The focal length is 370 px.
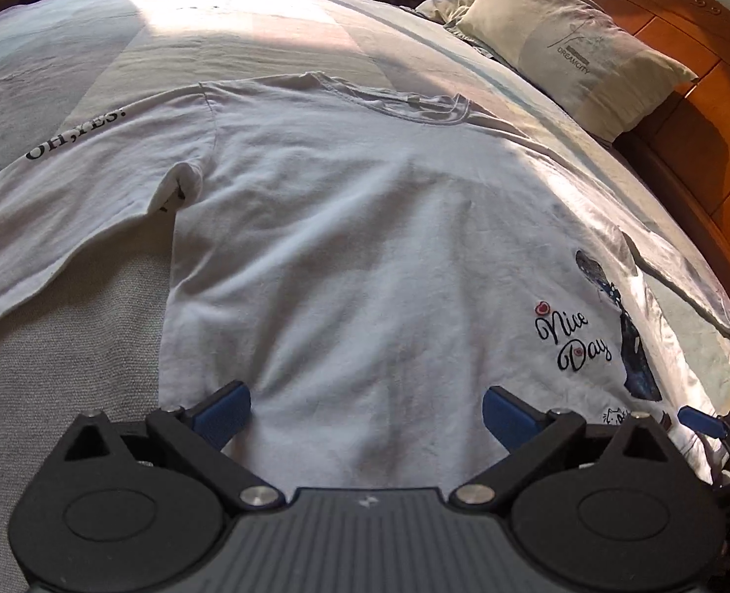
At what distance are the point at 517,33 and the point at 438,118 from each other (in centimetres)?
72.4

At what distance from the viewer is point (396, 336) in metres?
0.19

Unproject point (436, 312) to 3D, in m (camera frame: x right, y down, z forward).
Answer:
(0.040, 0.009, 0.204)

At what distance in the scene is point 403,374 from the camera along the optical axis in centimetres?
17.6

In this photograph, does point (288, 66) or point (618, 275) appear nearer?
point (618, 275)

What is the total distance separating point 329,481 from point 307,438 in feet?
0.07

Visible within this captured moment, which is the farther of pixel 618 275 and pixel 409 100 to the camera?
pixel 409 100

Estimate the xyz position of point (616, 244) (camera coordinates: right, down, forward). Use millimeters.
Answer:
(282, -60, 341)

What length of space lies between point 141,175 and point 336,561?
23.8 cm

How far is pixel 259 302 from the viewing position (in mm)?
174

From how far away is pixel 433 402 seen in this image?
0.17 metres

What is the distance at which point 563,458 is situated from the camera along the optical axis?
7.2 cm

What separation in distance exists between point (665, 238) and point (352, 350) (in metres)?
0.62

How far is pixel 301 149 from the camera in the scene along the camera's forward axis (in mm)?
263

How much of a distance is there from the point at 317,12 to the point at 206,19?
300 mm

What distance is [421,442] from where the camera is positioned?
6.20 inches

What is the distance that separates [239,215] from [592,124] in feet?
2.85

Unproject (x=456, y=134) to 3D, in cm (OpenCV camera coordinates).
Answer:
(10.1, -18.1, 37.2)

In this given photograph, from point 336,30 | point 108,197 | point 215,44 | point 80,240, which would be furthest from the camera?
point 336,30

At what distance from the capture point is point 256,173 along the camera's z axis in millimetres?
231

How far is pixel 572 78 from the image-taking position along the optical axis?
67.3cm

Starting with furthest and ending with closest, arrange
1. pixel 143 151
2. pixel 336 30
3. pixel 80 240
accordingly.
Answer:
pixel 336 30, pixel 143 151, pixel 80 240
